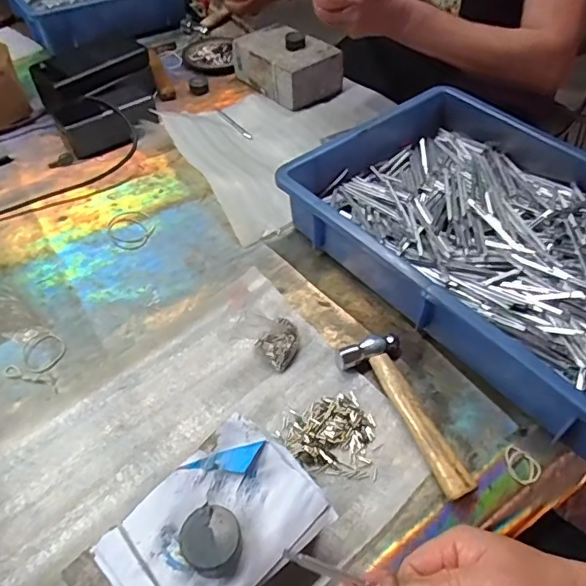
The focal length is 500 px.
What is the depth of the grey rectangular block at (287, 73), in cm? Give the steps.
Edges: (233, 43), (341, 90)
True size ≈ 18.6 cm
Size in pixels = √((341 − 233)² + (90 − 43)²) = 118 px
Distance from the camera = focal length × true size / size in pixels = 500 × 18.6 / 118 = 78.8 cm
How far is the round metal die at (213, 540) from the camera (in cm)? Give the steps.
Edges: (208, 503), (208, 577)
True size ≈ 4.8 cm
Size in pixels = 577 − 503 = 74 px
Distance from the camera = focal length × true size / size in pixels = 500 × 4.8 / 74 = 32.4 cm
